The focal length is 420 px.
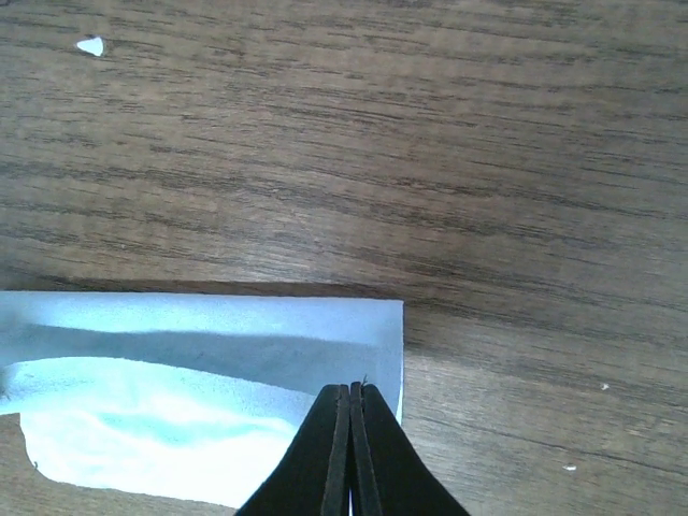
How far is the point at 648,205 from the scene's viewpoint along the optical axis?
0.105 metres

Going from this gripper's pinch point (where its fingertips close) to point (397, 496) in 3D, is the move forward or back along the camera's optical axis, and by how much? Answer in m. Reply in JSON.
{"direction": "back", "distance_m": 0.042}

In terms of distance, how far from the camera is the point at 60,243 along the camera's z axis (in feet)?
0.436

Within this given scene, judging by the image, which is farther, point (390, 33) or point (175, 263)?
point (175, 263)

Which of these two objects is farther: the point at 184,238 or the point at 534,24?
the point at 184,238

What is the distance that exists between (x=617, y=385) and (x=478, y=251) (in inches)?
2.16

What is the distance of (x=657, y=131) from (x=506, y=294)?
5.4 centimetres

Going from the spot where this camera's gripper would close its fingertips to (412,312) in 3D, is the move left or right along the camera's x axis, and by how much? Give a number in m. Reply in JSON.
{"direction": "right", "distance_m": 0.019}

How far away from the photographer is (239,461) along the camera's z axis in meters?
0.140

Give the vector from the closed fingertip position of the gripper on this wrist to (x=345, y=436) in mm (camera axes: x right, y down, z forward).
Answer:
(-1, -4, -25)

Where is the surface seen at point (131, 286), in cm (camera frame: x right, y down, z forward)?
(-6.7, 0.9, 13.2)

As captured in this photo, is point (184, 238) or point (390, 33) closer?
point (390, 33)

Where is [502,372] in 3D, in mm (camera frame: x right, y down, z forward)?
(46, 33, 120)

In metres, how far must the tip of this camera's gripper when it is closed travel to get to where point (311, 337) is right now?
0.036

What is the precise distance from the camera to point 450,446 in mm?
128

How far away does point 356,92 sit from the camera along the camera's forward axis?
11.0 centimetres

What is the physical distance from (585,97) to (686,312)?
0.063m

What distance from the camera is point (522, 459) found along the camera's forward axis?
0.410 feet

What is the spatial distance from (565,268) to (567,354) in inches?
0.98

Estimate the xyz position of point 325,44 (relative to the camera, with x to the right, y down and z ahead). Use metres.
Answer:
(-0.004, -0.056, 0.109)

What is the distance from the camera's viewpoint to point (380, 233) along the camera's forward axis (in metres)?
0.117

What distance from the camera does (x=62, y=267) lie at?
0.135 metres

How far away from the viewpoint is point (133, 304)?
0.133 metres

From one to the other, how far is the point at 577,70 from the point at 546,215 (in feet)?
0.118

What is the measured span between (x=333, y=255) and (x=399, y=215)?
0.022 metres
